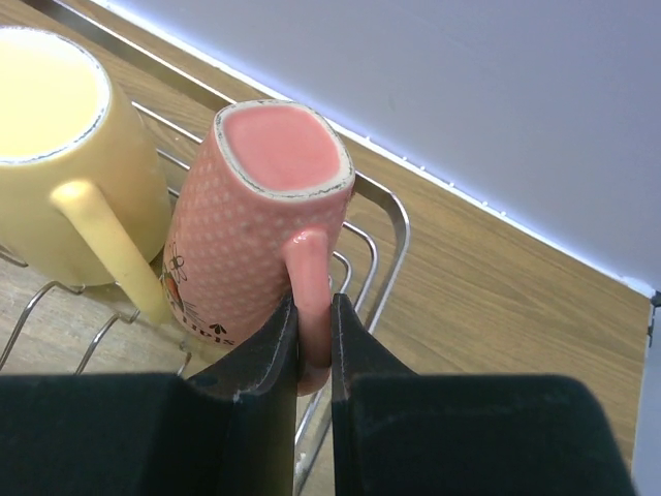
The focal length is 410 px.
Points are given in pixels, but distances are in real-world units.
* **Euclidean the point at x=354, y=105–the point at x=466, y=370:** 20.9 cm
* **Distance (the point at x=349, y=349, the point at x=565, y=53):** 21.4 cm
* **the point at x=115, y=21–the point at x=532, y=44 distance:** 29.1 cm
